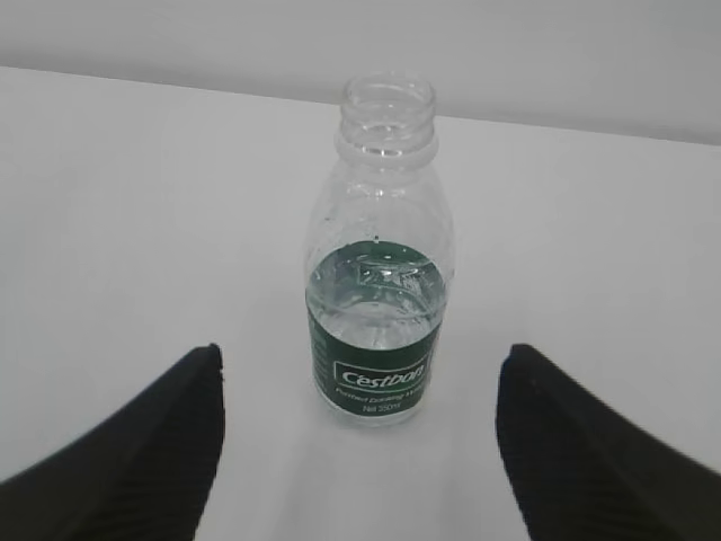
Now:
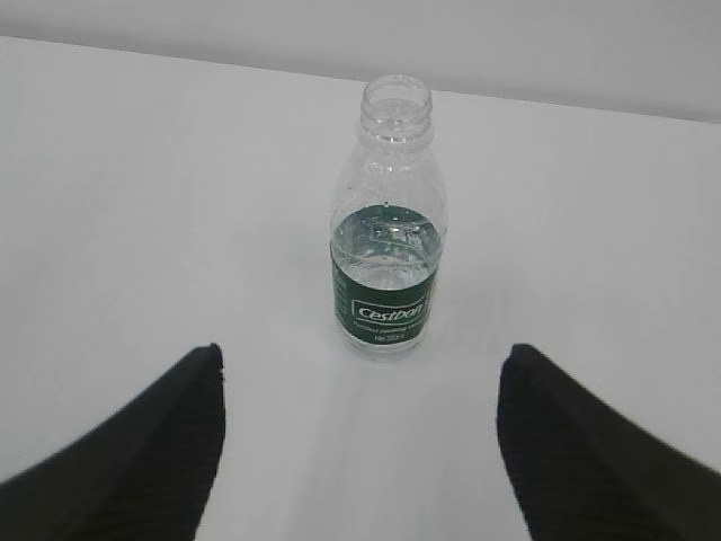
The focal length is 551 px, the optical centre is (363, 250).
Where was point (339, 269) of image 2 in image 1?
[317, 323]
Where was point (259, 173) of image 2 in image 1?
[230, 208]
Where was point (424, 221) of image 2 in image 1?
[424, 261]
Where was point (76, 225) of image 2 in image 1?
[10, 270]
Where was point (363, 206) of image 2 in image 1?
[346, 243]
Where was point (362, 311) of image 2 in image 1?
[346, 376]
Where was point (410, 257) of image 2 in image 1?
[406, 303]
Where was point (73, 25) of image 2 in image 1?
[33, 52]
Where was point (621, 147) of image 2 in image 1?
[637, 178]
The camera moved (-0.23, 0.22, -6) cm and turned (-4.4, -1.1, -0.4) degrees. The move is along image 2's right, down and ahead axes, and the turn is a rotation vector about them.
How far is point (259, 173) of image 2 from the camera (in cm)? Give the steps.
Match in image 1: (230, 208)
Lens distortion: small
With the camera's turn undone = (230, 208) rotated by (4.4, 1.1, 0.4) degrees = (240, 164)
Disparity in x = 240 − 259 = -19 px
Pixels from centre = 240 − 363 = -123 px
Depth = (focal length × move right − pixels from centre × move ahead) ÷ disparity = (551 × (-0.23) − (-123) × (-6)) ÷ (-19) = (-126.73 − 738) ÷ (-19) = -864.73 ÷ (-19) = 45.5 cm
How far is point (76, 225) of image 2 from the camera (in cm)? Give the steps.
Match in image 1: (10, 270)
Lens distortion: small
With the camera's turn undone = (10, 270) rotated by (4.4, 1.1, 0.4) degrees = (25, 225)
Disparity in x = 25 − 76 = -51 px
Pixels from centre = 25 − 363 = -338 px
Depth = (focal length × move right − pixels from centre × move ahead) ÷ disparity = (551 × (-0.23) − (-338) × (-6)) ÷ (-51) = (-126.73 − 2028) ÷ (-51) = -2154.73 ÷ (-51) = 42.2 cm
